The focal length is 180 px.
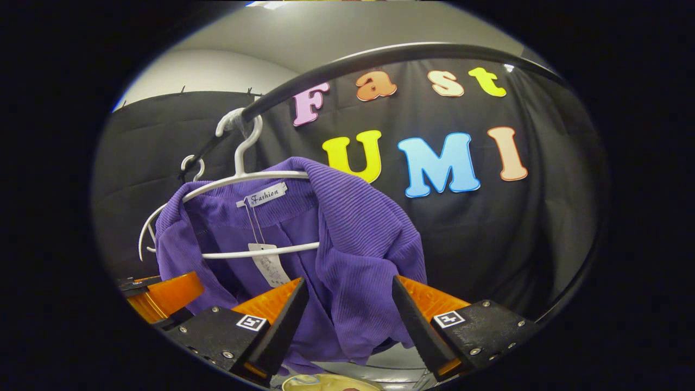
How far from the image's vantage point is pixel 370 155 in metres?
0.871

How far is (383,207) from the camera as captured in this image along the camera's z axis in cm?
18.8

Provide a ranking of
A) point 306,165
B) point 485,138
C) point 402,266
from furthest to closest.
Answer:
1. point 485,138
2. point 402,266
3. point 306,165

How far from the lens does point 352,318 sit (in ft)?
0.599

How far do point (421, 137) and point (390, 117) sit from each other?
0.208 meters

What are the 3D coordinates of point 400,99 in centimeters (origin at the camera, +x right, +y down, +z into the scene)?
(28.7, -61.9, 76.3)

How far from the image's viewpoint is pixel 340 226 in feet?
0.563

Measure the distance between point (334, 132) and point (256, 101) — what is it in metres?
0.871

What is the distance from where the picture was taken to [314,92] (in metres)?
0.928

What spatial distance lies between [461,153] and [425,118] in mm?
271

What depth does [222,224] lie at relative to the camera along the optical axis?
0.183m

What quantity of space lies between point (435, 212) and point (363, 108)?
0.736 metres

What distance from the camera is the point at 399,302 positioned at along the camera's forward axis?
110mm

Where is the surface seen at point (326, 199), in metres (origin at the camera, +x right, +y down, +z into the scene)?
(-0.021, 0.000, 0.168)

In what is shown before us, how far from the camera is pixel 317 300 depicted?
0.206m

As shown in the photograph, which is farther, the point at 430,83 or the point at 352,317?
the point at 430,83

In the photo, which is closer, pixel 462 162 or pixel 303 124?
pixel 462 162

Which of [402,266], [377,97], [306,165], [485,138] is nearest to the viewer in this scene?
[306,165]

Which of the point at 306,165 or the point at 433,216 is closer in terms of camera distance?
the point at 306,165

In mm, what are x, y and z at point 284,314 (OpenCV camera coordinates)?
(-38, 79, 78)

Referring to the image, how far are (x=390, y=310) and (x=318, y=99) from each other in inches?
46.64

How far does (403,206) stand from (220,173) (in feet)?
3.609

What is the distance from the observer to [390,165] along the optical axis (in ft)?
2.722
